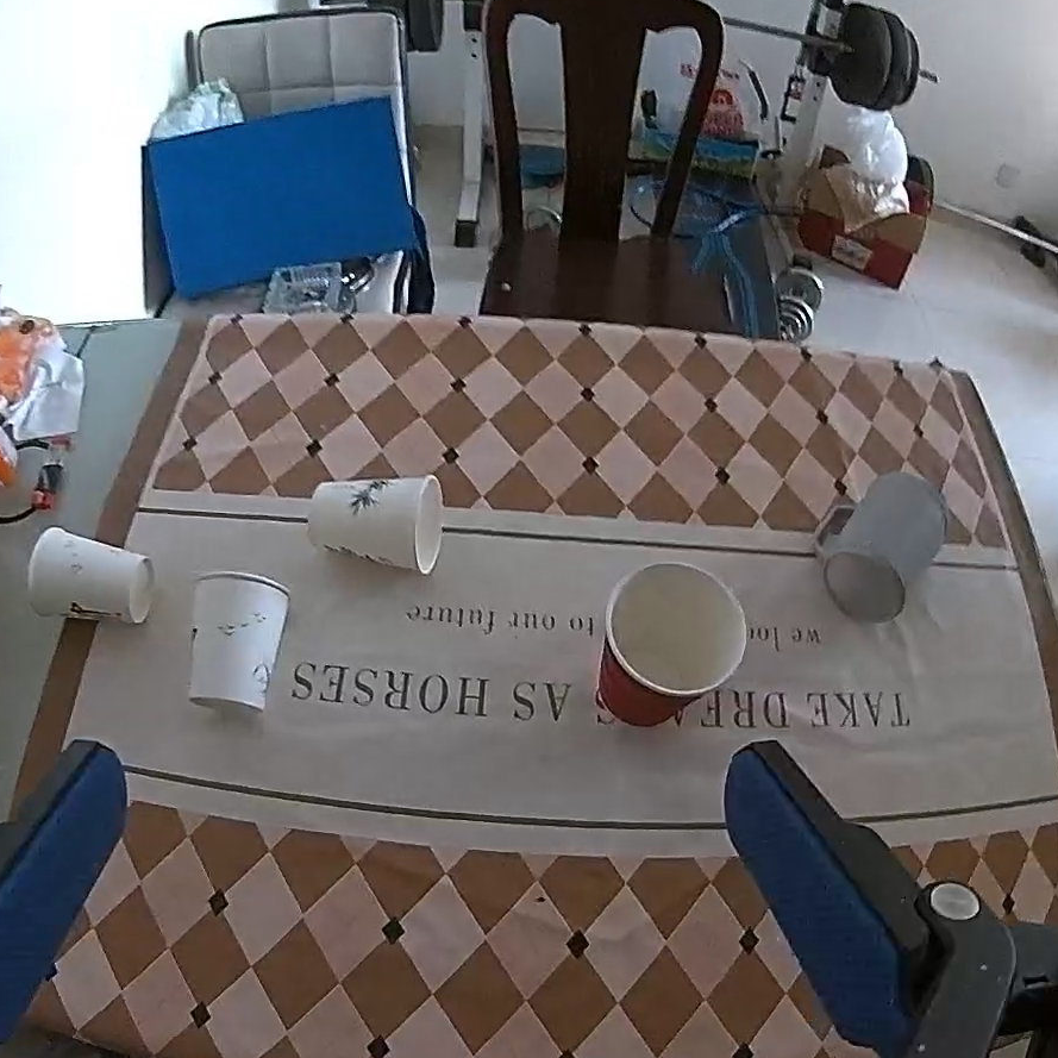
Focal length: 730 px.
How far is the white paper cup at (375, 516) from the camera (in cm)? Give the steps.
Real size ≈ 6.0 cm
Opposite edges: (375, 479), (375, 561)
Size in pixels = 561 - 479 = 82 px
Distance from the camera = focal length · real size / size in pixels = 730 · 6.0 / 82 = 53.4 cm
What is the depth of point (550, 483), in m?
0.603
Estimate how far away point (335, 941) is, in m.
0.419
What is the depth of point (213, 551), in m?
0.585
